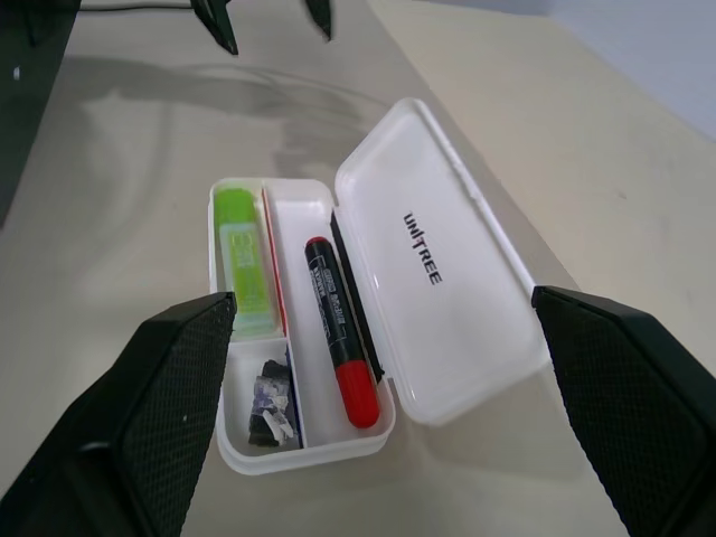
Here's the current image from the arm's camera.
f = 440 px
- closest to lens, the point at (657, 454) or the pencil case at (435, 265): The point at (657, 454).
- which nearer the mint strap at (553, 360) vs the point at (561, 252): Not visible.
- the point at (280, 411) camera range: 22.5 cm.
